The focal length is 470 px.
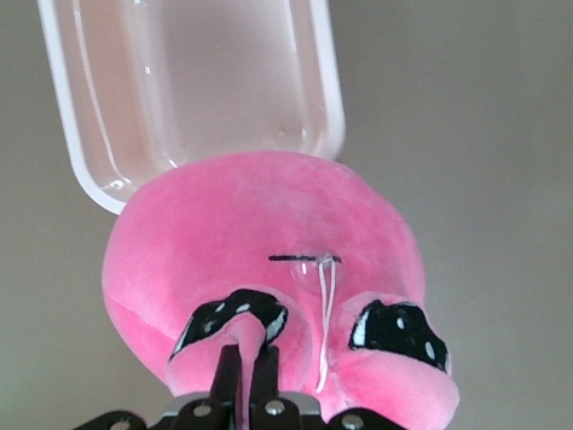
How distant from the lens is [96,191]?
1.314ft

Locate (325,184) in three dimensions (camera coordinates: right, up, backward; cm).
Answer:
(2.0, 1.6, -23.5)

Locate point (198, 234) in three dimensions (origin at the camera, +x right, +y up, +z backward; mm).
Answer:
(-40, -9, -212)

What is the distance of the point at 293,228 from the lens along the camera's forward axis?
21.1cm

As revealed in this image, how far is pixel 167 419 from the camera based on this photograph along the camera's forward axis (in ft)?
0.398

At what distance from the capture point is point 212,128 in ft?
1.731

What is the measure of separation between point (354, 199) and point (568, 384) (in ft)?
1.543

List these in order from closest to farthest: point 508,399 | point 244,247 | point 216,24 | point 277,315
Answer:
point 277,315 < point 244,247 < point 216,24 < point 508,399

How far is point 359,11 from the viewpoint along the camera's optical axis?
0.501 meters

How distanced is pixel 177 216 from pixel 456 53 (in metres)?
0.407

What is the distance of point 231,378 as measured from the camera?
0.451ft

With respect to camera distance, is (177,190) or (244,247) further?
(177,190)

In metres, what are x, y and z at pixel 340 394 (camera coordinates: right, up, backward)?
(0.019, -0.062, -0.164)

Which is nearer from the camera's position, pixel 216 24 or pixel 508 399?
pixel 216 24

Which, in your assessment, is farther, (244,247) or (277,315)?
(244,247)

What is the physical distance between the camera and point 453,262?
53.4 cm

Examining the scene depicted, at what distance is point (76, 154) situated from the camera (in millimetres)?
402

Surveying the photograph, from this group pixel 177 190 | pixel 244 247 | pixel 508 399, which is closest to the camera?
pixel 244 247

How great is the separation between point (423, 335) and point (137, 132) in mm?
423

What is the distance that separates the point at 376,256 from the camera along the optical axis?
216 mm

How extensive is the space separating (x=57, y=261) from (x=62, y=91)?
9.75 inches

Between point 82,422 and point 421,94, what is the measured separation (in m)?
0.571

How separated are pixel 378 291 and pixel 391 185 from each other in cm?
34.3
